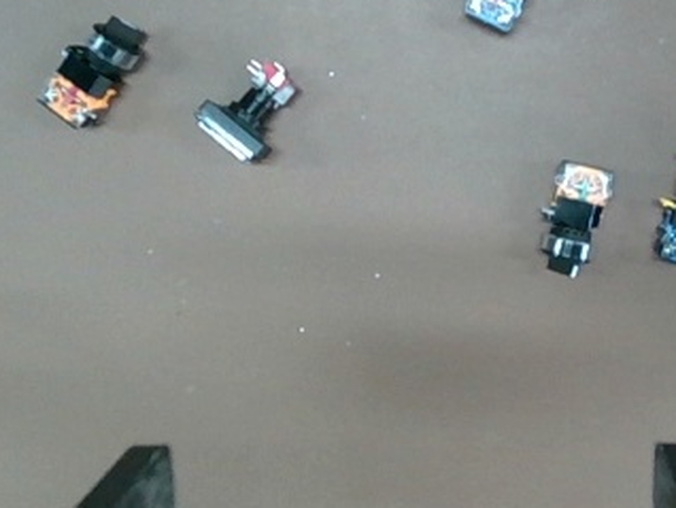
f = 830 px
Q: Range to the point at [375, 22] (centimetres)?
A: Its depth is about 56.2 centimetres.
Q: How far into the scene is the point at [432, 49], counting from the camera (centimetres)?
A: It's 55.8 centimetres away.
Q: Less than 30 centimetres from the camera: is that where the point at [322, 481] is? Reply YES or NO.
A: NO
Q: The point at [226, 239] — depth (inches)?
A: Approximately 23.9 inches.
